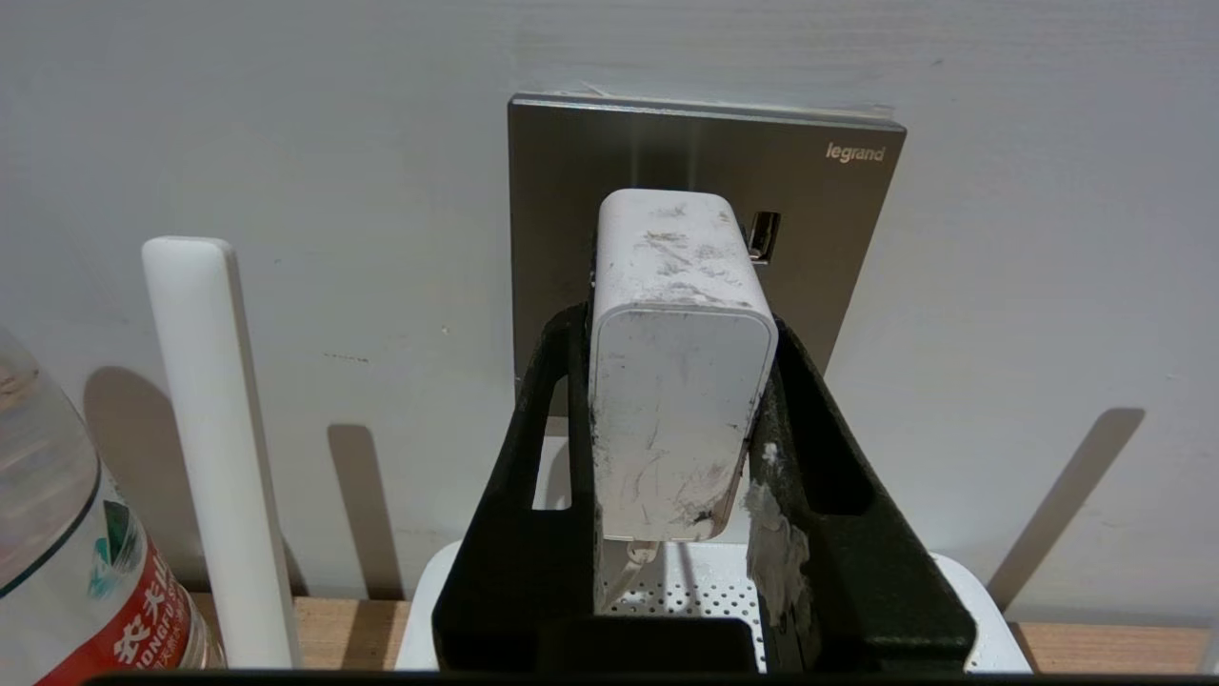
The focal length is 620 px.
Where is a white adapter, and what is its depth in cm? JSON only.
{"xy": [681, 380], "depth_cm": 10.2}
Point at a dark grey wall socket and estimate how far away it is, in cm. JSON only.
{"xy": [705, 162], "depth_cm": 14.7}
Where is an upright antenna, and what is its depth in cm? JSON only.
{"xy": [205, 428], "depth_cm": 11.8}
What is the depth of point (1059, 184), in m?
0.165
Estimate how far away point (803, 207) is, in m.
0.153
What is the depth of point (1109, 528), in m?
0.240
